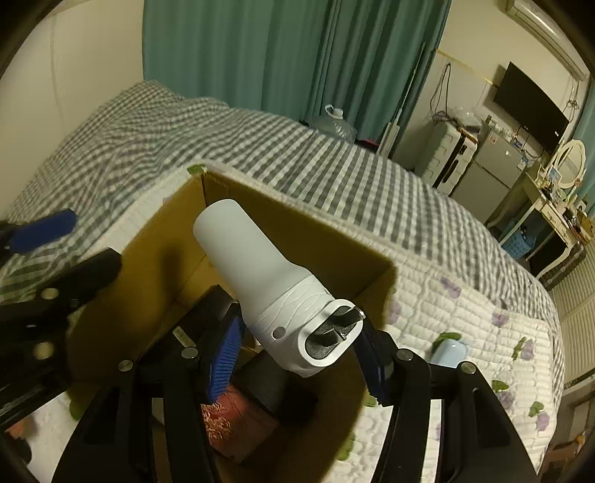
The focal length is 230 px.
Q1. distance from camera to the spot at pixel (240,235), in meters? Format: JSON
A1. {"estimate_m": 0.113}

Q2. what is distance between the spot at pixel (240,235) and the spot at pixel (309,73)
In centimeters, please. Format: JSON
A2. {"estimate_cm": 200.9}

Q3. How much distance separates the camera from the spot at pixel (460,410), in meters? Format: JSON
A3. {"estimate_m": 0.044}

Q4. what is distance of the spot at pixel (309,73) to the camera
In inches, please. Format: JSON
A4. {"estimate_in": 58.6}

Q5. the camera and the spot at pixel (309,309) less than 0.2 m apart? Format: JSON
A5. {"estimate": true}

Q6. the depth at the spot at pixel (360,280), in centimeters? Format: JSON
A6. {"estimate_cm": 19.1}

